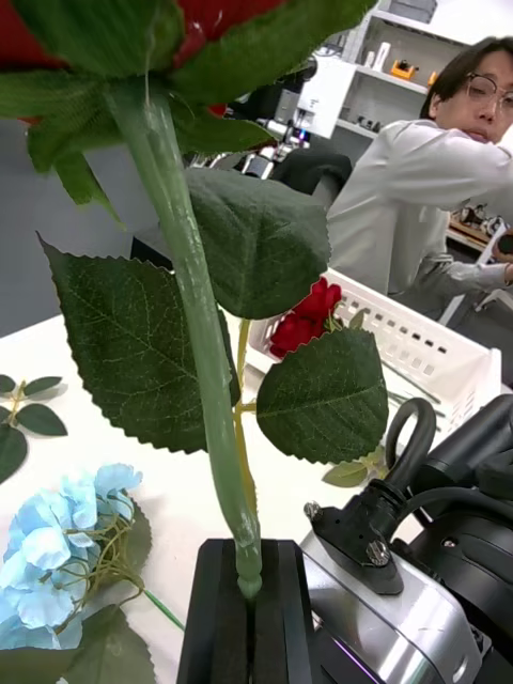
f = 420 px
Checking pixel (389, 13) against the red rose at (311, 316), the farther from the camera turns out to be pixel (389, 13).
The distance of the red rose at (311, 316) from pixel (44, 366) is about 15.5 inches.
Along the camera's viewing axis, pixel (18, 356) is 21.0 inches out.
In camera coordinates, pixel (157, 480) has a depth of 17.6 inches.
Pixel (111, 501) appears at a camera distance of 14.2 inches.
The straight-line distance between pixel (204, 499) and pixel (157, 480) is 2.1 inches.
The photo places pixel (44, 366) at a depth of 21.0 inches.
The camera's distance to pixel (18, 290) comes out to 79.5 inches.
